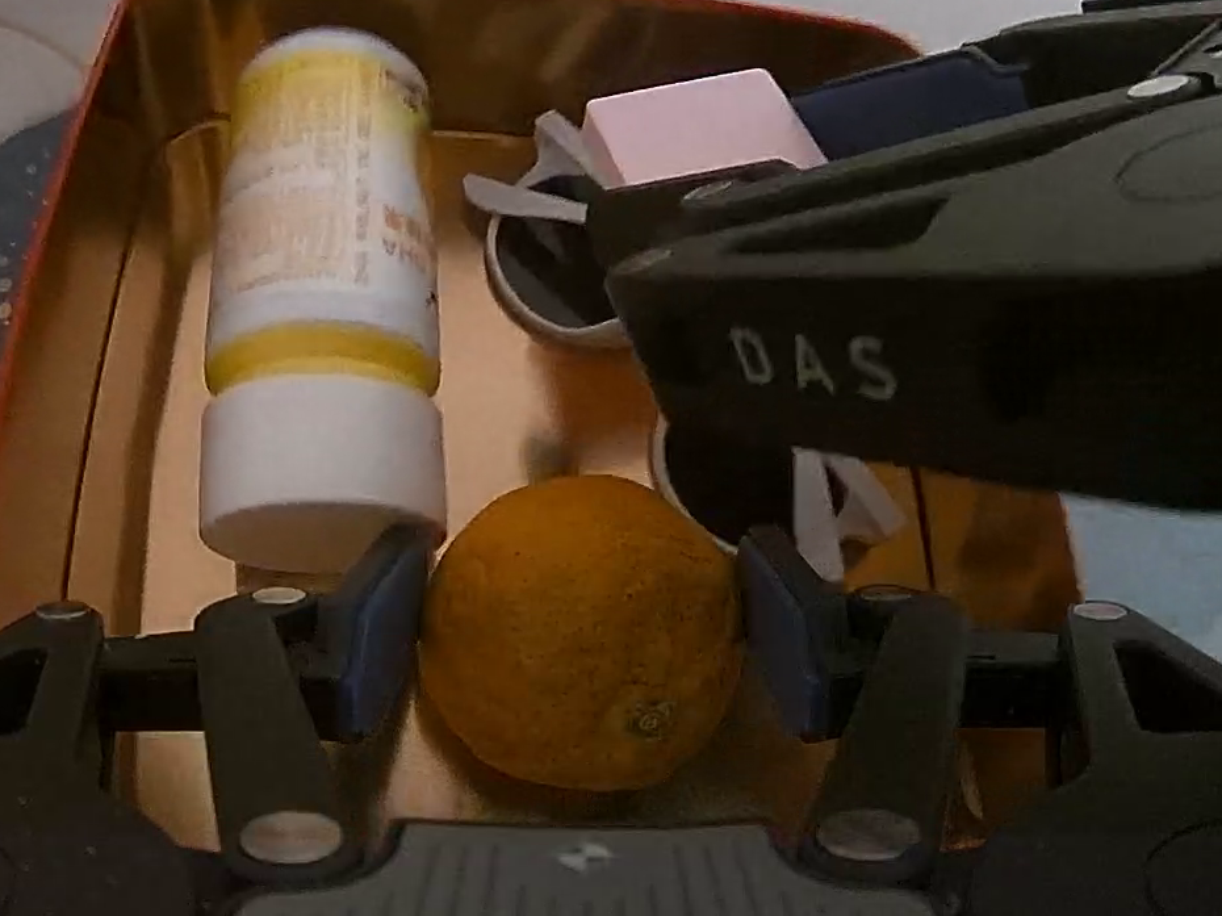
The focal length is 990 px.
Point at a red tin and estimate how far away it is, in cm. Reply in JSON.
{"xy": [38, 344], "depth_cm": 15.4}
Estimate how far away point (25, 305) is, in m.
0.145
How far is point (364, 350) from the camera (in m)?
0.168
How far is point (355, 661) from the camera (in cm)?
10.2
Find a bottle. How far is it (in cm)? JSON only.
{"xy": [321, 279], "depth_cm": 17.1}
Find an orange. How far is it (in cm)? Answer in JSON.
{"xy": [584, 627], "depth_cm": 12.9}
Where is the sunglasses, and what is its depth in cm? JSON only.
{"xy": [538, 259], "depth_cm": 22.8}
